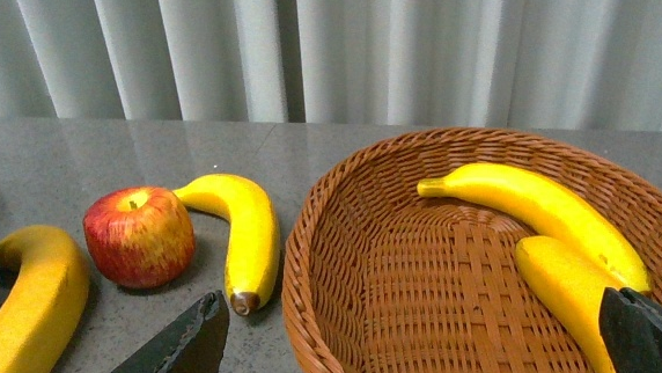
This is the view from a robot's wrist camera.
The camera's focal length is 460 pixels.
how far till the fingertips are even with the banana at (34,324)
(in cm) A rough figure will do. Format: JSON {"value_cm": 11}
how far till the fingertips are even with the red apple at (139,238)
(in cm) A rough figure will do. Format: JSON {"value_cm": 18}
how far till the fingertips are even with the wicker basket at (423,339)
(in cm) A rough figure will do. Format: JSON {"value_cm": 13}
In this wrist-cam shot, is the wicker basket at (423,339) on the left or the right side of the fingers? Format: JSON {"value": "right"}
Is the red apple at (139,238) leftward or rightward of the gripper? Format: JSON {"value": "left"}
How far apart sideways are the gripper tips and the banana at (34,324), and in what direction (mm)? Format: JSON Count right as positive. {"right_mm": -198}
